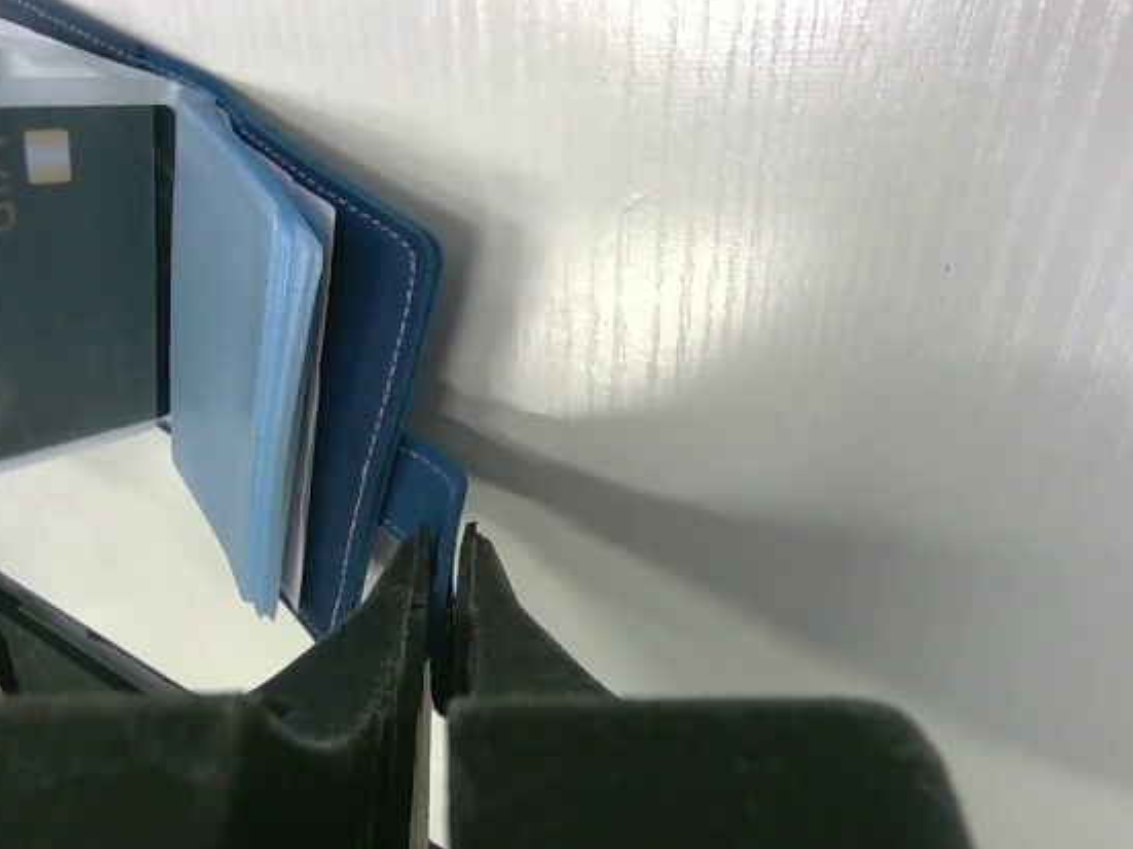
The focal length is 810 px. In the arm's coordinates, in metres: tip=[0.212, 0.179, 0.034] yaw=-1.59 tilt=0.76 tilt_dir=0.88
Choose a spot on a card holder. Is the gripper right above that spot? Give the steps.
Card holder: at (377, 475)
Where the gripper would land: (520, 506)
Error right in the image ≈ -0.018 m
Error up in the image ≈ 0.011 m
Image right, in the arm's axes = (cos(yaw), sin(yaw)) = (cos(-1.59), sin(-1.59)) = (-0.019, -1.000)
Image up, in the arm's axes = (-sin(yaw), cos(yaw)) = (1.000, -0.019)
Move = error right * image right + error up * image up = -0.018 * (-0.019, -1.000) + 0.011 * (1.000, -0.019) = (0.011, 0.018) m
New position = tip + move = (0.212, 0.179) + (0.011, 0.018) = (0.223, 0.197) m
Distance to move = sqrt(0.011^2 + 0.018^2) = 0.021 m
Lined up (within 0.02 m)? 0.021 >= 0.02, so no
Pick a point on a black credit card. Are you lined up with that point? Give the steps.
Black credit card: at (38, 202)
Where the gripper would land: (520, 506)
Error right in the image ≈ -0.092 m
Error up in the image ≈ 0.058 m
Image right, in the arm's axes = (cos(yaw), sin(yaw)) = (cos(-1.59), sin(-1.59)) = (-0.019, -1.000)
Image up, in the arm's axes = (-sin(yaw), cos(yaw)) = (1.000, -0.019)
Move = error right * image right + error up * image up = -0.092 * (-0.019, -1.000) + 0.058 * (1.000, -0.019) = (0.060, 0.091) m
New position = tip + move = (0.212, 0.179) + (0.060, 0.091) = (0.272, 0.270) m
Distance to move = sqrt(0.060^2 + 0.091^2) = 0.109 m
Lined up (within 0.02 m)? 0.109 >= 0.02, so no
